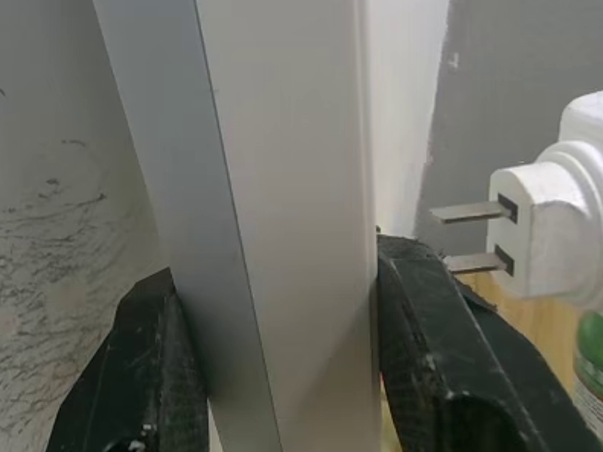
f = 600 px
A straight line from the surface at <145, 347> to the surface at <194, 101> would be 3 cm long.
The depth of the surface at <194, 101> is 7 cm.
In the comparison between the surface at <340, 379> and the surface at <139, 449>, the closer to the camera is the surface at <139, 449>.
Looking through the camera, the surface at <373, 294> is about 8 cm away.
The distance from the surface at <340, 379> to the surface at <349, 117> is 4 cm.
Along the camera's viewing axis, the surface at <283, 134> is 7 cm out.
